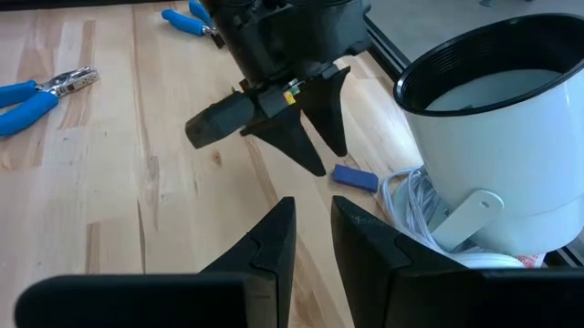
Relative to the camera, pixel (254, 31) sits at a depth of 22.5 centimeters.
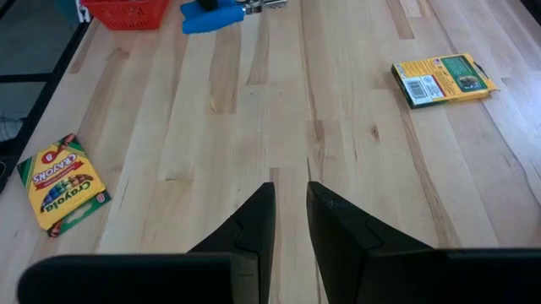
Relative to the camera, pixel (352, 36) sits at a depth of 42.7 centimeters.
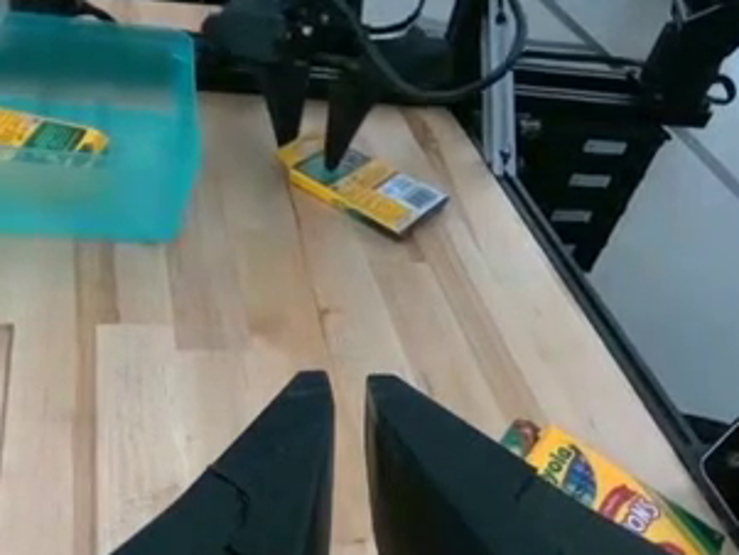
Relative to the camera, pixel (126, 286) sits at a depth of 45.9 centimeters.
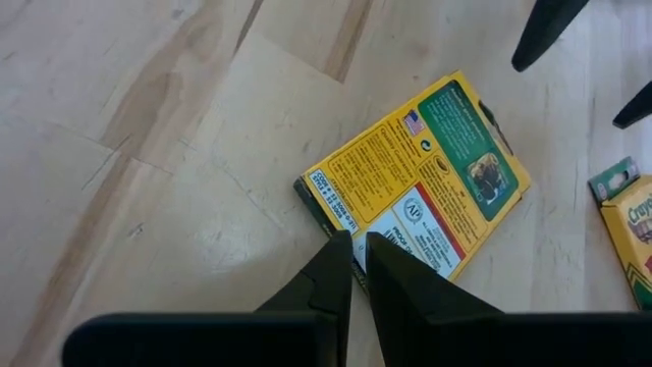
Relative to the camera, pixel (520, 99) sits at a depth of 19.6 centimeters.
